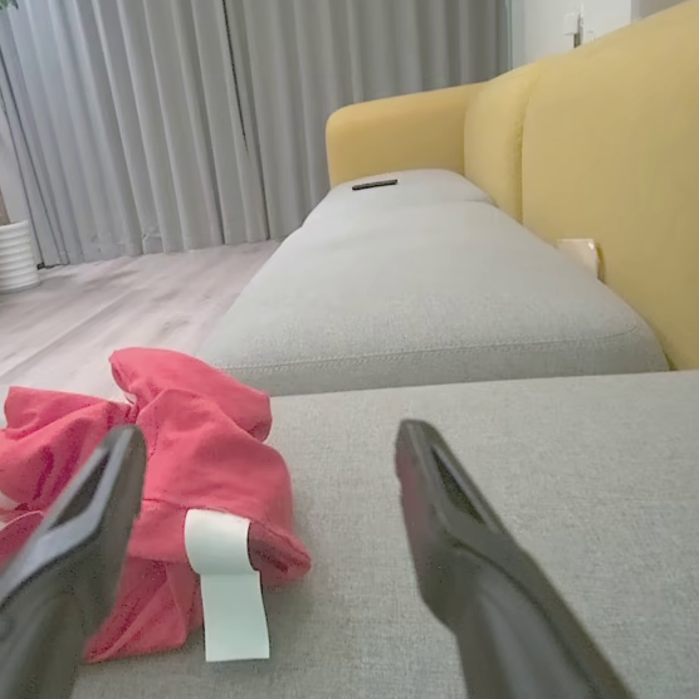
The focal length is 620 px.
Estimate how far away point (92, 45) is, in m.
3.68
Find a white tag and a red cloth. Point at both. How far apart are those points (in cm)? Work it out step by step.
White tag: at (214, 529), depth ≈ 23.2 cm
Red cloth: at (203, 416), depth ≈ 25.3 cm
Gap in the image plane ≈ 4.2 cm
Depth gap = 25.3 - 23.2 = 2.1 cm
Distance = √(gap in the image plane² + depth gap²) = √(4.2² + 2.1²) = 4.7 cm
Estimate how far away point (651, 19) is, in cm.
84.6
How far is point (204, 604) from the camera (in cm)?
23.9
